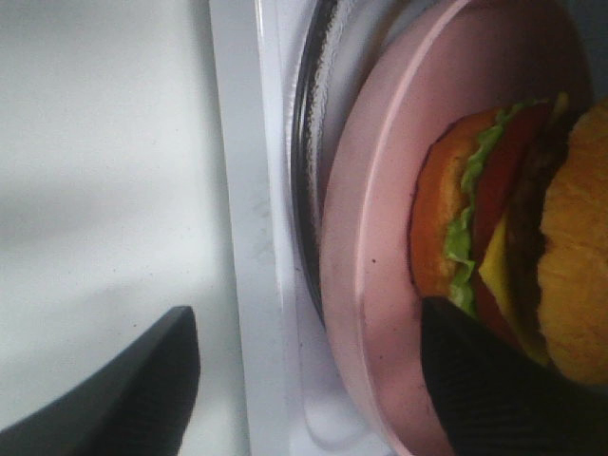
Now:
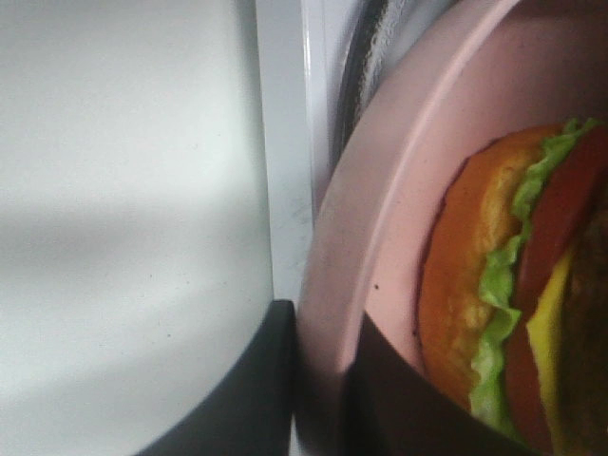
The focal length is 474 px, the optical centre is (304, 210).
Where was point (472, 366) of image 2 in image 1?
moved
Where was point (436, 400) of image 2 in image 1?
on the gripper
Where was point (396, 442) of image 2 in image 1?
on the gripper
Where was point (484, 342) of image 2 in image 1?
moved
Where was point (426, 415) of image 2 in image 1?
on the gripper
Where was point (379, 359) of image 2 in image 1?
on the gripper
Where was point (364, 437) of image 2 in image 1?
on the gripper
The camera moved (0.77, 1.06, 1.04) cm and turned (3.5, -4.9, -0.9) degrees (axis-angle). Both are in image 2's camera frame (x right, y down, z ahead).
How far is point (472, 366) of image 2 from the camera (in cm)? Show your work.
Same point in image 1: it moved, so can't triangulate
Depth ≈ 13.5 cm
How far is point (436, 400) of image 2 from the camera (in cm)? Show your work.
Same point in image 1: it moves with the camera, so can't triangulate
Depth ≈ 7.3 cm
